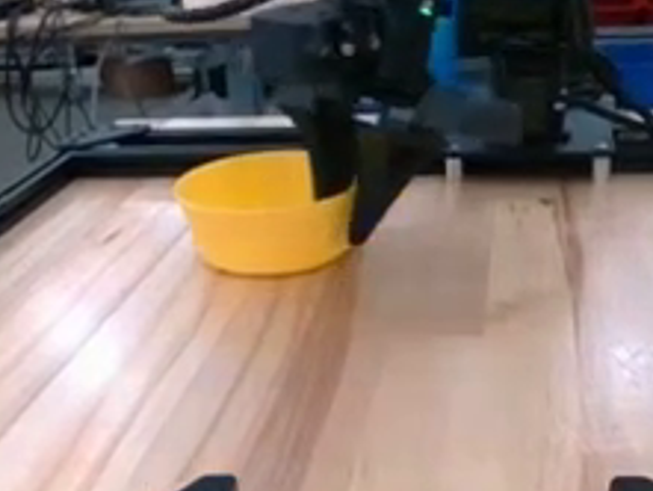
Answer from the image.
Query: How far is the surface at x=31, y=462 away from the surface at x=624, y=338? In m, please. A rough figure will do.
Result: 0.30 m
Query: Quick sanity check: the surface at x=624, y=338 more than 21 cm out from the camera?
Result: yes
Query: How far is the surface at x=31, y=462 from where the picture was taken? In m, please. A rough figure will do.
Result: 0.42 m
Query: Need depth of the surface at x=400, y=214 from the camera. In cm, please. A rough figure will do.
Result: 69 cm
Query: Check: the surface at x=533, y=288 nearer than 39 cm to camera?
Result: no
